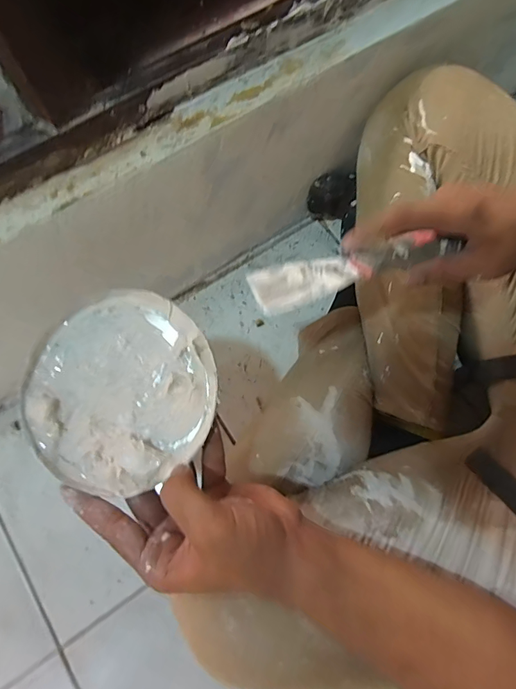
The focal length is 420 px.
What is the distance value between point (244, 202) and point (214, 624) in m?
0.441

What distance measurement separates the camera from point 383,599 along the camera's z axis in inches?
11.86

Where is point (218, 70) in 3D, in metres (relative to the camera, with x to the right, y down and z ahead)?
(-0.035, -0.245, 0.363)

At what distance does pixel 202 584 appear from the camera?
0.912 feet

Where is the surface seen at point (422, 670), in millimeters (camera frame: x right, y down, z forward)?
(112, 220, 294)

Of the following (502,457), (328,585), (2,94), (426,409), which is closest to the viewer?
(328,585)

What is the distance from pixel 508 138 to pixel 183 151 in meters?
0.322

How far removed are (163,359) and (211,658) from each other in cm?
24.7

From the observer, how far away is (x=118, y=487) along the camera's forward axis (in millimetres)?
310

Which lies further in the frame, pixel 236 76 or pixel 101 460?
pixel 236 76

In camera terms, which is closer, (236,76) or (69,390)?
(69,390)

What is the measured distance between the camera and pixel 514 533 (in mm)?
391

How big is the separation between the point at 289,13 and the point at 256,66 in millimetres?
50

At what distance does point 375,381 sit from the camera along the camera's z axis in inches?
20.16

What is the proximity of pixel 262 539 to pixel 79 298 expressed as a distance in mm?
322

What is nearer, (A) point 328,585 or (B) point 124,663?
(A) point 328,585

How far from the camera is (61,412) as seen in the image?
330 millimetres

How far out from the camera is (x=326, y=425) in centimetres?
43.6

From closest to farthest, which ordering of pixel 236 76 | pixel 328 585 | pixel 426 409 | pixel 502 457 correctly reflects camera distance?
pixel 328 585
pixel 236 76
pixel 502 457
pixel 426 409

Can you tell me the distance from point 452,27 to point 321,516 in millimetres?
539

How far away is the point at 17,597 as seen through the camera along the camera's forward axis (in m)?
0.540

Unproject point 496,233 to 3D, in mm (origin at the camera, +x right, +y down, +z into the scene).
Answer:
(178, -84, 310)

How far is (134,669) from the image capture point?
0.532 meters
